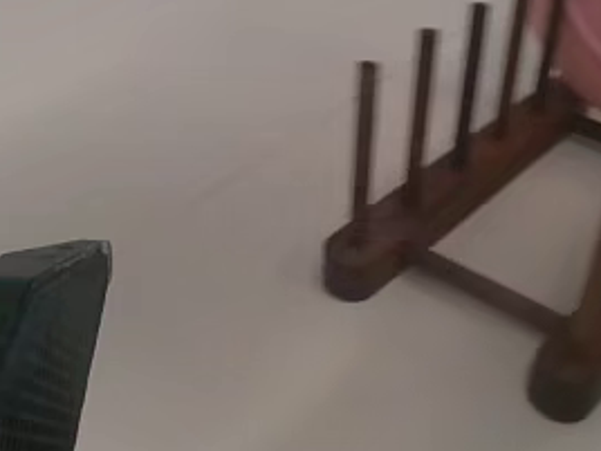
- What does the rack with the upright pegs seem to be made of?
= It seems to be made of dark brown wood.
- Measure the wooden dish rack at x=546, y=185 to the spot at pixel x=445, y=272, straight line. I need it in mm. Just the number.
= 84
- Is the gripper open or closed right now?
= Only one dark finger is visible at the left edge, so I can't tell for sure whether the gripper is open or closed.
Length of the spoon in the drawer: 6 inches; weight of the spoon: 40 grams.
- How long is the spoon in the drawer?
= The spoon in the drawer is 6 inches long.
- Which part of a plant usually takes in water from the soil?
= The roots
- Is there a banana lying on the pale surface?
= No, there is no banana in view.
